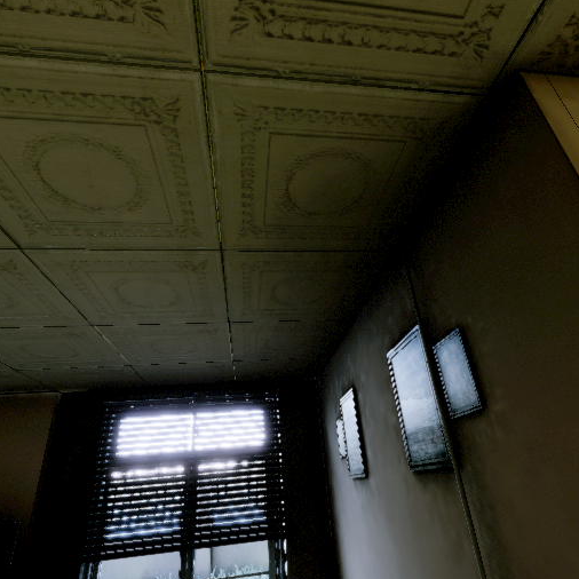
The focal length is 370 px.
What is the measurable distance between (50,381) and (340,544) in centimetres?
344

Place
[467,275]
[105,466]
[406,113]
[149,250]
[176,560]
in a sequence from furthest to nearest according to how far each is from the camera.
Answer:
[176,560] > [105,466] > [149,250] > [467,275] > [406,113]

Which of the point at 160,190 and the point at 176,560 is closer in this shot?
the point at 160,190

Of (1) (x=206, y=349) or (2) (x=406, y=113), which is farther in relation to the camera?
(1) (x=206, y=349)

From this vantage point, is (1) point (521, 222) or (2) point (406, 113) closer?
(1) point (521, 222)

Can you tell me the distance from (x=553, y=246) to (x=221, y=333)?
2.51m

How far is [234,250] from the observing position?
2067 mm

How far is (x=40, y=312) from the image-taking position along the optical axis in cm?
257

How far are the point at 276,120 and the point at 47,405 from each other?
4.29m

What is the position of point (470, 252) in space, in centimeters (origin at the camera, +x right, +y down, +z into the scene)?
(75, -15, 149)

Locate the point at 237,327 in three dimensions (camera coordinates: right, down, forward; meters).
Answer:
(-0.42, 0.32, 3.04)

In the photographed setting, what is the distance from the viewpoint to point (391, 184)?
169cm

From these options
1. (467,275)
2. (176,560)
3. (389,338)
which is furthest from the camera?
(176,560)

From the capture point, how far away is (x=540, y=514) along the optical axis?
1.12 metres

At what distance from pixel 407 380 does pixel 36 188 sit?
202 centimetres

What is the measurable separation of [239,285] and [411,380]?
121 centimetres

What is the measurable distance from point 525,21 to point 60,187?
179 cm

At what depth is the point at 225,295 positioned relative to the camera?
2630 millimetres

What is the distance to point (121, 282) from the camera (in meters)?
2.29

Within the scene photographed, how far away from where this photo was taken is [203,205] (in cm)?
174

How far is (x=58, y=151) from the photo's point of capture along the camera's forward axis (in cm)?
144

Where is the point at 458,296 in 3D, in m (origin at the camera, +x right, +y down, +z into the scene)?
(0.74, 0.03, 1.58)

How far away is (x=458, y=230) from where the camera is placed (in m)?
1.58
